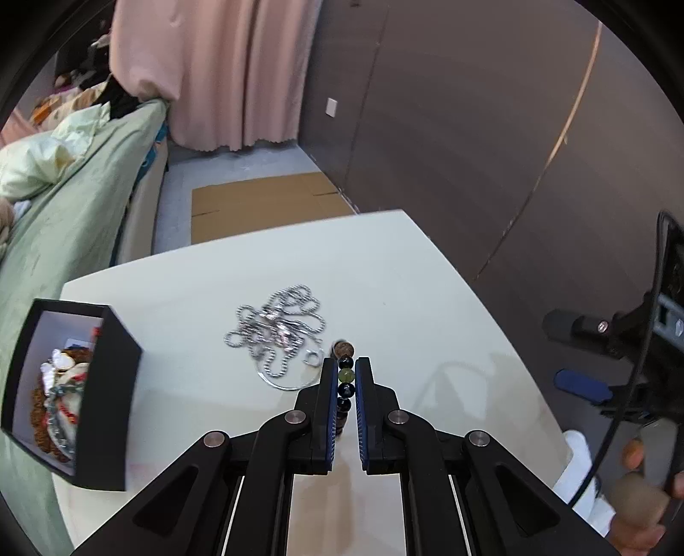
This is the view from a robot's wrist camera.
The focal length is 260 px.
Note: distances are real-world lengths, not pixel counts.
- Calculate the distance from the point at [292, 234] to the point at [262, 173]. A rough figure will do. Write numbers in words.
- One hundred fourteen centimetres.
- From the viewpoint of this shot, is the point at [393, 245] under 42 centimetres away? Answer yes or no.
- Yes.
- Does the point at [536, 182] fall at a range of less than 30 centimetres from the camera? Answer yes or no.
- No.
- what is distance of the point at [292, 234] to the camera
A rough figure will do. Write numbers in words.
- Twenty-seven centimetres.
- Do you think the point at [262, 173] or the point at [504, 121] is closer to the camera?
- The point at [504, 121].
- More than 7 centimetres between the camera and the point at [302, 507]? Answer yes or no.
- Yes.
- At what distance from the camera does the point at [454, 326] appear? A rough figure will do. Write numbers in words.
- Twenty-three centimetres.
